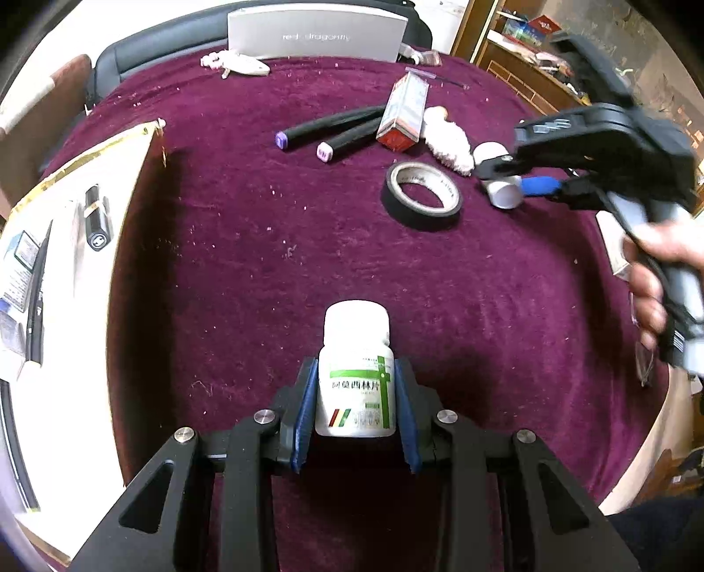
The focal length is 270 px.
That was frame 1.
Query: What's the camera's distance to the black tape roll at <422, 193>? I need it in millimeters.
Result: Roughly 197 millimeters.
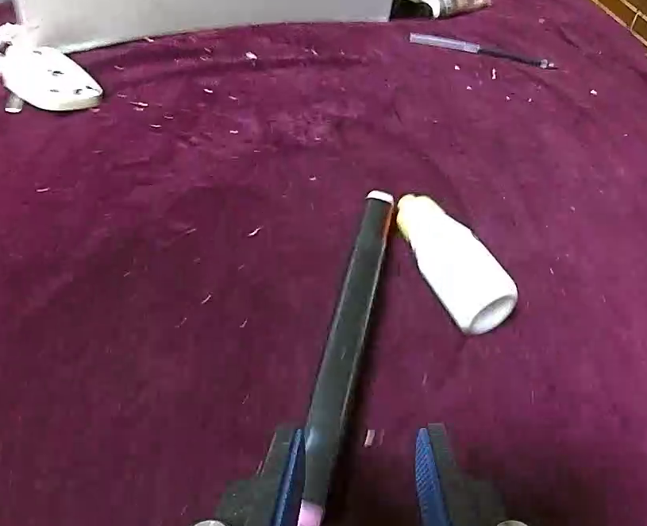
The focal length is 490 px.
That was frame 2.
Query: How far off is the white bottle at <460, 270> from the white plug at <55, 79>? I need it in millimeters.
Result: Roughly 273 millimeters.
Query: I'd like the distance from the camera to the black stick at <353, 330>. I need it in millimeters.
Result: Roughly 178 millimeters.
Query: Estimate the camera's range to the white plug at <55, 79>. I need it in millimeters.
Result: Roughly 268 millimeters.
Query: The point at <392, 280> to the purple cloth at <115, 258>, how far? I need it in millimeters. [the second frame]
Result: Roughly 124 millimeters.
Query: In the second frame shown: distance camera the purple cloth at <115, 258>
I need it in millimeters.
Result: Roughly 206 millimeters.
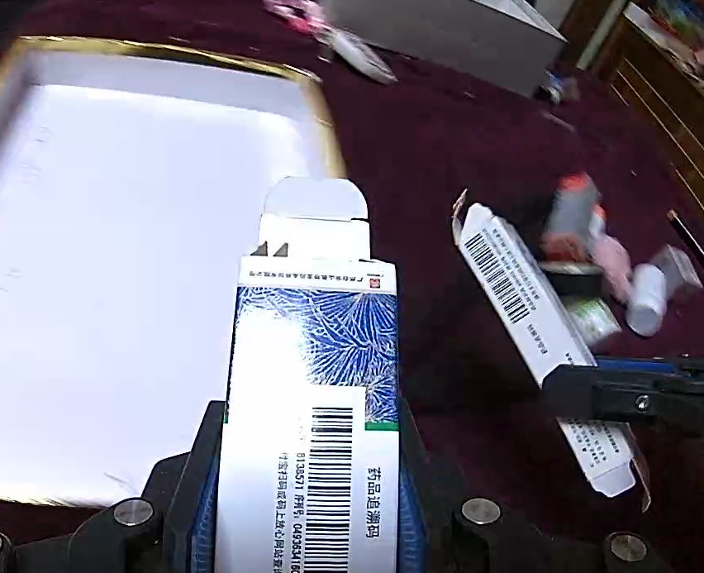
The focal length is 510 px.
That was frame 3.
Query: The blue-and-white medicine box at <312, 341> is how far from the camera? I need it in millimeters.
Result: Roughly 102 millimeters.
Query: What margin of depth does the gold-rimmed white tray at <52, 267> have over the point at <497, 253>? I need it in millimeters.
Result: Roughly 43 millimeters.
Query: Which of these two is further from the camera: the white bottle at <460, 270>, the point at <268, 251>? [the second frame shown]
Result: The point at <268, 251>.
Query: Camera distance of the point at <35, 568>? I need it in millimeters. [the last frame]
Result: Roughly 62 millimeters.
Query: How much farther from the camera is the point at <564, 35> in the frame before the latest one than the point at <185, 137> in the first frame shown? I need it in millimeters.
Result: 202 millimeters.
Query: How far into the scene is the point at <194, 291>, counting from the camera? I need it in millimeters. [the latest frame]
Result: Roughly 261 millimeters.
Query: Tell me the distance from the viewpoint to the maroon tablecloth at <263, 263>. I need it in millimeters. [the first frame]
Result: Roughly 152 millimeters.
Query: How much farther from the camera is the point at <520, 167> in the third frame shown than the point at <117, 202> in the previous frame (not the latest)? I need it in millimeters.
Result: 258 millimeters.
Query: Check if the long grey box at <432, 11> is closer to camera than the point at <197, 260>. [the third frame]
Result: No.
